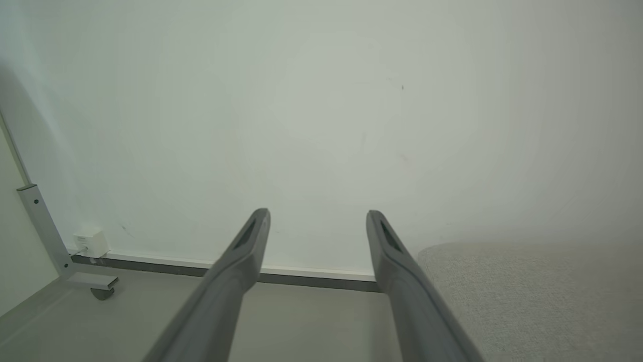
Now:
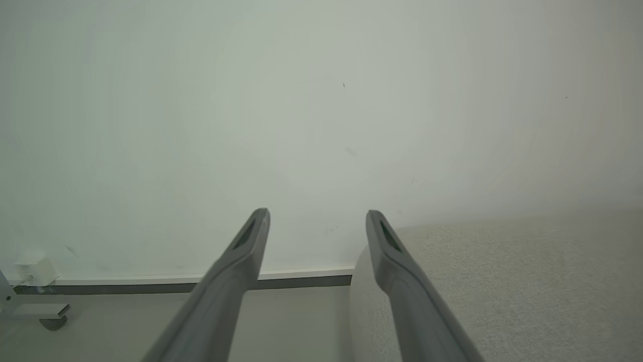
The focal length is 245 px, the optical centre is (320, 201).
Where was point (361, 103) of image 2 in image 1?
[420, 107]
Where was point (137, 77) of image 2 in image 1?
[201, 69]
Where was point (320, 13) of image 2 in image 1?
[388, 12]
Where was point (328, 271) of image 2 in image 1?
[364, 275]
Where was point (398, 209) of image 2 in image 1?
[446, 220]
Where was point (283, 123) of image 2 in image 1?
[336, 122]
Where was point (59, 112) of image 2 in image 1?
[126, 99]
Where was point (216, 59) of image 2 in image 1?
[277, 55]
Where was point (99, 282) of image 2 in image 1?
[145, 260]
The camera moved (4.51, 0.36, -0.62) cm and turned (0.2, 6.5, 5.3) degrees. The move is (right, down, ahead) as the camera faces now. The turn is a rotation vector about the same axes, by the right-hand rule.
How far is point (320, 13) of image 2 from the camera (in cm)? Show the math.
Same point in image 1: (388, 12)
Lens distortion: small
Corrected for the turn = (388, 12) rotated by (-0.2, -6.5, -5.3) degrees = (342, 13)
Shift in x = 342 - 320 = 22 px
Pixels from centre = 342 - 320 = 22 px
Depth = (focal length × move right - pixels from centre × move ahead) / shift = (245 × 4.51 - 22 × (-0.62)) / 22 = (1104.95 - (-13.64)) / 22 = 1118.59 / 22 = 50.8 cm
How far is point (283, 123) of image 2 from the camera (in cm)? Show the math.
Same point in image 1: (336, 122)
Lens distortion: small
Corrected for the turn = (336, 122) rotated by (-0.2, -6.5, -5.3) degrees = (301, 123)
Shift in x = 301 - 283 = 18 px
Pixels from centre = 301 - 320 = -19 px
Depth = (focal length × move right - pixels from centre × move ahead) / shift = (245 × 4.51 - (-19) × (-0.62)) / 18 = (1104.95 - 11.78) / 18 = 1093.17 / 18 = 60.7 cm
